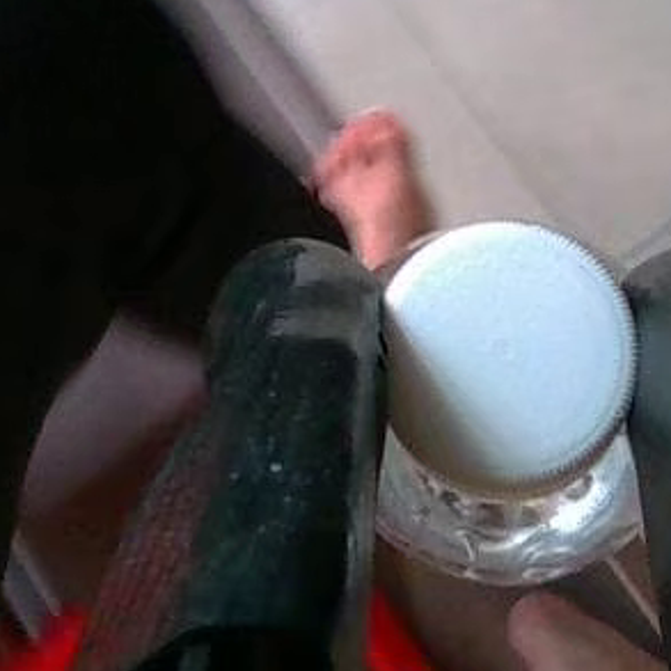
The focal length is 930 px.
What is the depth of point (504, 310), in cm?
9.1
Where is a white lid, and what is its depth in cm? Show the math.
Pixel: (509, 328)
Edge pixels: (505, 222), (515, 492)
Span in the image = sqrt((515 - 505)^2 + (492 - 222)^2) = 270 px
Physical span: about 2.8 cm
Distance from the camera = focal length * physical span / span in the image = 930 * 2.8 / 270 = 9.6 cm
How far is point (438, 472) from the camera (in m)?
0.091
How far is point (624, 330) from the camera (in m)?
0.089
